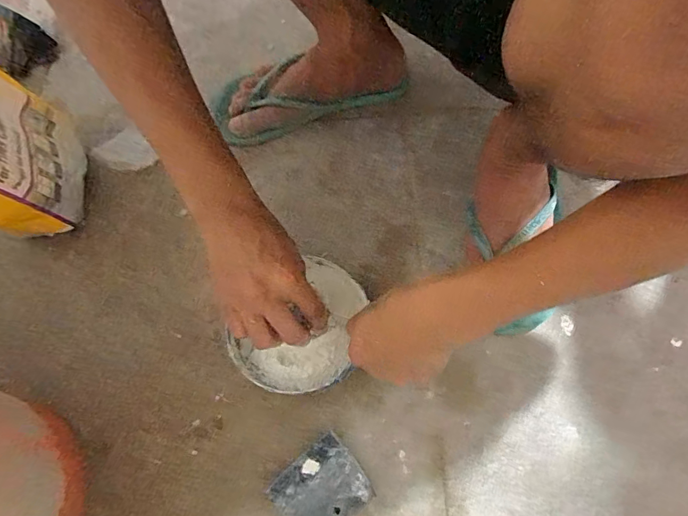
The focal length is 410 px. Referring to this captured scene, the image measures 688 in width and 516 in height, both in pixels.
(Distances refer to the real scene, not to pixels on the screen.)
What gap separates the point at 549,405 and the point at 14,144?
601 mm

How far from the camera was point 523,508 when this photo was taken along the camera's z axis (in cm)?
35.0

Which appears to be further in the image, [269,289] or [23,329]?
[23,329]

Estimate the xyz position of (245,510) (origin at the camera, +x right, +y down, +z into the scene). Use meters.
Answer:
(-0.091, 0.240, 0.383)

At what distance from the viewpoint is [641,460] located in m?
0.360

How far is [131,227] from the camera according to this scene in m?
0.529

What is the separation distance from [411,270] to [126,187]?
1.200 feet

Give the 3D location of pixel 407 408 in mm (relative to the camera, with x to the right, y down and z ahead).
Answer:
(66, 154, 400)

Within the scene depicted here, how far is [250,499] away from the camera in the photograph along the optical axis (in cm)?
38.7

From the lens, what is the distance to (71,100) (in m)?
0.663

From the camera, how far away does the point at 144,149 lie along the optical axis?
22.15 inches

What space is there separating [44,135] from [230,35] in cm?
29.7

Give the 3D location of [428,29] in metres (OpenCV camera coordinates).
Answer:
(0.092, -0.240, 0.447)

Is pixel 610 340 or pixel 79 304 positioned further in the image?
pixel 79 304

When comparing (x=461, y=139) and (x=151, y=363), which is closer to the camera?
(x=151, y=363)

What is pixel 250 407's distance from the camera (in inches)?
16.68

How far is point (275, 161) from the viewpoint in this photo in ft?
1.802

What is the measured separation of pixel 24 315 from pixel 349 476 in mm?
392

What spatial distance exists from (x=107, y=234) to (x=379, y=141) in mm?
350

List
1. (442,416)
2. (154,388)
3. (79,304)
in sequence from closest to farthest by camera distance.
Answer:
(442,416) < (154,388) < (79,304)

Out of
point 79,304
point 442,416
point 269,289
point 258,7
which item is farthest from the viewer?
point 258,7

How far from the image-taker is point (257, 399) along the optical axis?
427 millimetres

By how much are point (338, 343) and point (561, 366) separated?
0.770 feet
